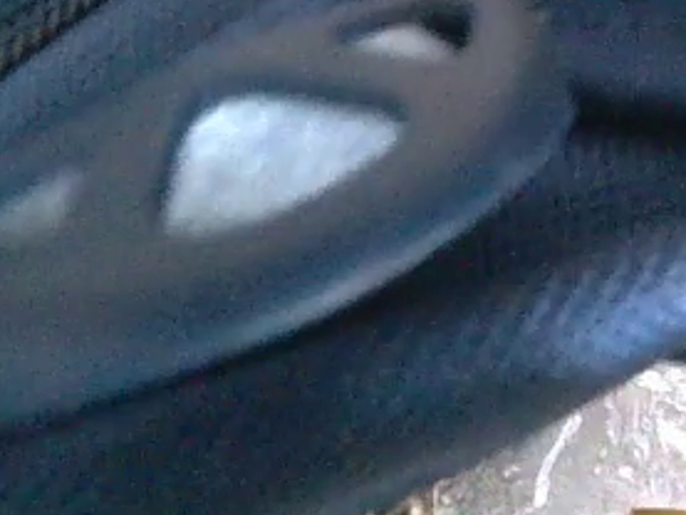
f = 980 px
I want to know how far the point at <132, 43> is from the camera. Report lengths in centimeters. 7.1 cm
In three-dimensional space, how far apart are the point at <16, 30> and the point at <382, 441>? Report lengths in centimeters. 4.3 cm
how far is it the point at <548, 508> to the point at <271, 409>
Report lengths in centimeters. 11.8 cm
Of the two, the point at <382, 441> and the point at <548, 508>, which one is farther back? The point at <548, 508>
